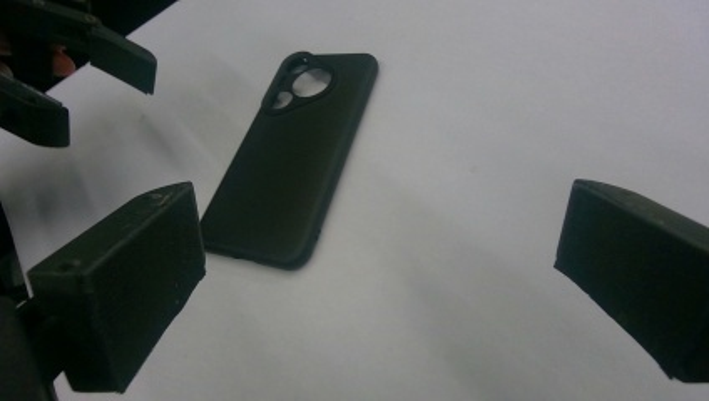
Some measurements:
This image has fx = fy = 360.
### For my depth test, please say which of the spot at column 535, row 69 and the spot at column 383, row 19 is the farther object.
the spot at column 383, row 19

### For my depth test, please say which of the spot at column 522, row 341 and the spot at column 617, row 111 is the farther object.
the spot at column 617, row 111

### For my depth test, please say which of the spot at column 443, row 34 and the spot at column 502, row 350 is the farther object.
the spot at column 443, row 34

